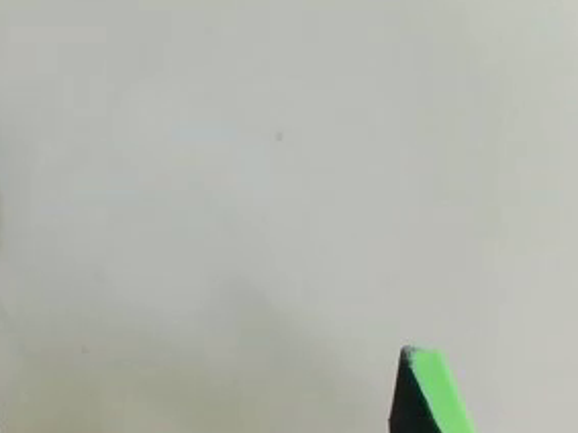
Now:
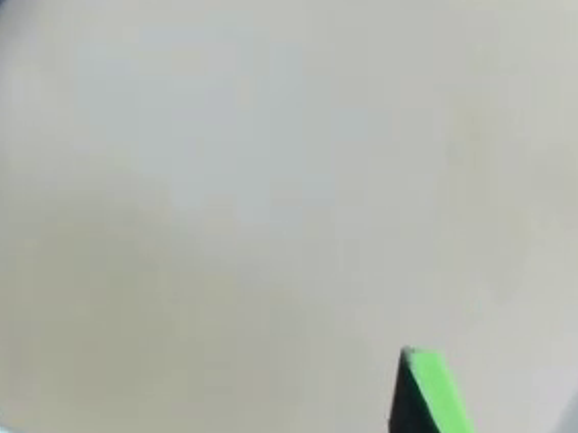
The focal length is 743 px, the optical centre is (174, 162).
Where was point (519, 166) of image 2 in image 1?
out of view
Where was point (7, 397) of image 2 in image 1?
out of view
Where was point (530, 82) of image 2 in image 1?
out of view
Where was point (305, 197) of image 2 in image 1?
out of view
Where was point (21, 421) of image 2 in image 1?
out of view
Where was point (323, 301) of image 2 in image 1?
out of view
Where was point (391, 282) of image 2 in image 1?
out of view
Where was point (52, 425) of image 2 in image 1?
out of view
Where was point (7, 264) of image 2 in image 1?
out of view
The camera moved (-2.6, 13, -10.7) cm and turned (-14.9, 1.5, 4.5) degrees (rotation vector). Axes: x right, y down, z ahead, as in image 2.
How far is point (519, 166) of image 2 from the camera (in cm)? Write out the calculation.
Same point in image 1: out of view, so can't triangulate
Depth by eye ~ 39.9 cm
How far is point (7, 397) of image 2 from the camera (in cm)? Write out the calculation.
Same point in image 1: out of view, so can't triangulate
Depth by eye ~ 36.7 cm
